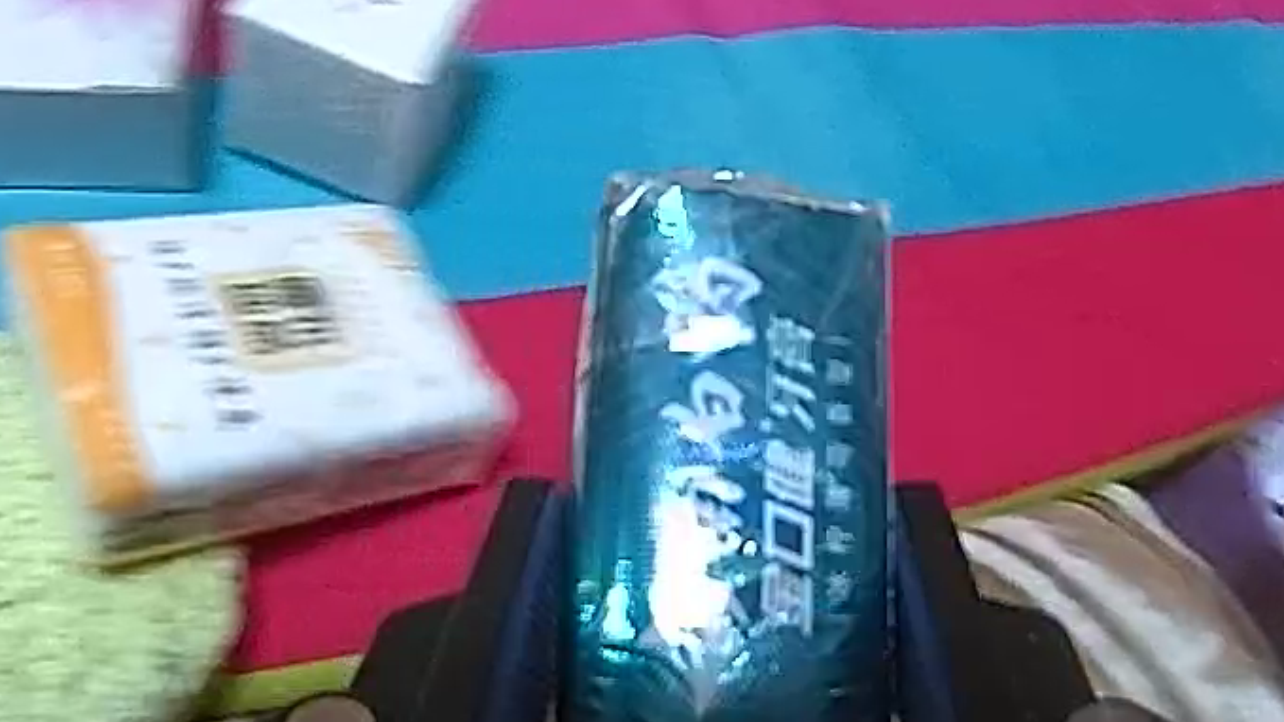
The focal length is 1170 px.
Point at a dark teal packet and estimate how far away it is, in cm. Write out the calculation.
Pixel: (725, 467)
Endpoints: (568, 520), (892, 529)
Size in pixels = sqrt((892 - 568)**2 + (529 - 520)**2) = 324 px
Actual size ~ 2.9 cm
Distance from the camera = focal length * actual size / size in pixels = 1170 * 2.9 / 324 = 10.5 cm
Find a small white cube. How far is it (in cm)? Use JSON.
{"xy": [356, 42], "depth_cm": 20.3}
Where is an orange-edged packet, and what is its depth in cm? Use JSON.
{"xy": [248, 373], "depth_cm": 16.0}
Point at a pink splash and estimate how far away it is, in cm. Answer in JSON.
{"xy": [2, 33], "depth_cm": 18.8}
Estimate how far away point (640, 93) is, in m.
0.269
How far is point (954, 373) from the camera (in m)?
0.249
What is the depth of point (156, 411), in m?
0.147
